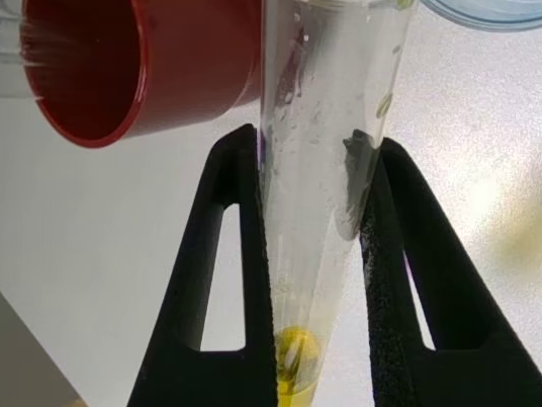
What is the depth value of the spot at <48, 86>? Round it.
roughly 11 inches
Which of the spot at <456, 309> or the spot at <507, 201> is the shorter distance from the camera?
the spot at <456, 309>
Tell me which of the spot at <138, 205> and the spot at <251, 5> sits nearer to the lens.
the spot at <251, 5>
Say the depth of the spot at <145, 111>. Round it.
roughly 10 inches
